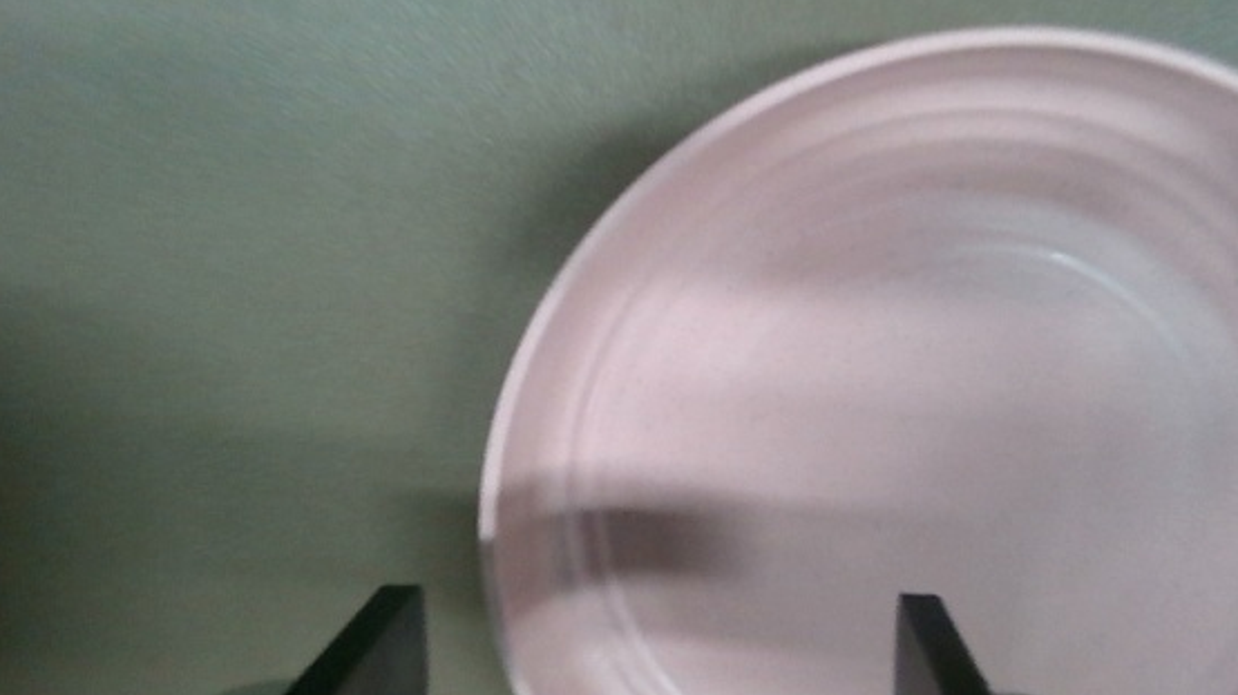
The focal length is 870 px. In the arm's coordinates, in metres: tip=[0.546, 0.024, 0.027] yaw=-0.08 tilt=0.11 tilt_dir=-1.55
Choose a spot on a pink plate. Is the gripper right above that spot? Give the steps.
Pink plate: pixel (1029, 325)
Spot straight below the gripper: (667, 567)
Gap right in the image: about 0.078 m
Gap up in the image: about 0.054 m
Image right, in the arm's axes = (cos(yaw), sin(yaw)) = (cos(-0.08), sin(-0.08)) = (0.997, -0.080)
Image up, in the arm's axes = (-sin(yaw), cos(yaw)) = (0.080, 0.997)
Move = gap right * image right + gap up * image up = 0.078 * (0.997, -0.080) + 0.054 * (0.080, 0.997) = (0.082, 0.048) m
Goal = tip + move = (0.546, 0.024) + (0.082, 0.048) = (0.628, 0.072) m
Distance to move = sqrt(0.082^2 + 0.048^2) = 0.095 m
Lined up (within 0.02 m)? 0.095 >= 0.02, so no
